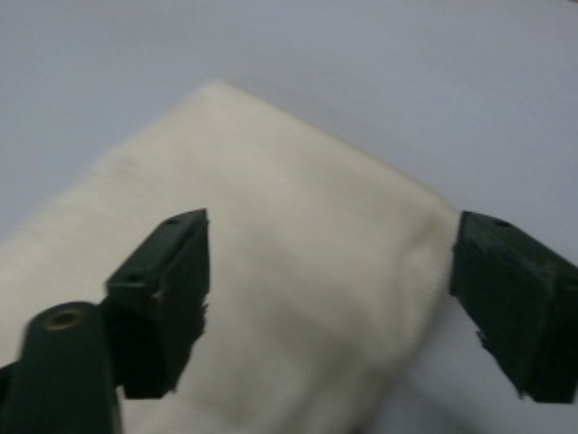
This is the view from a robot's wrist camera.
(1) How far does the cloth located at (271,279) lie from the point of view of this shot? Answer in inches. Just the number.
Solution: 6.0
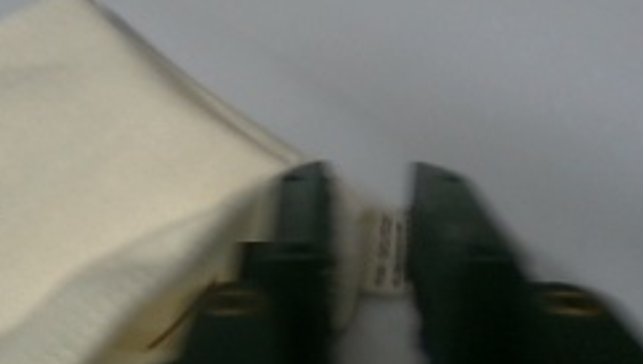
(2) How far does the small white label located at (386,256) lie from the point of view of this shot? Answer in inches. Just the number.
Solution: 4.6
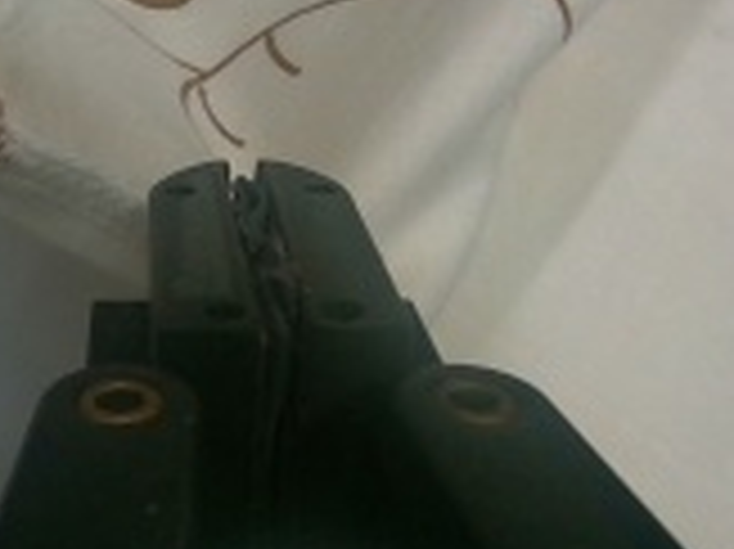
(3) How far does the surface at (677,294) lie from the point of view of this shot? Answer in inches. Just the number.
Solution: 6.9
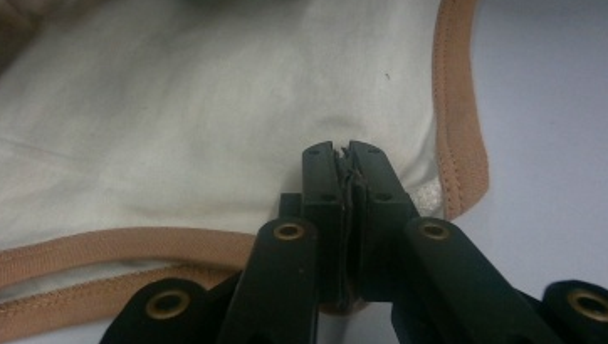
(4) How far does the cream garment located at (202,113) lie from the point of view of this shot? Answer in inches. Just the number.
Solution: 4.4
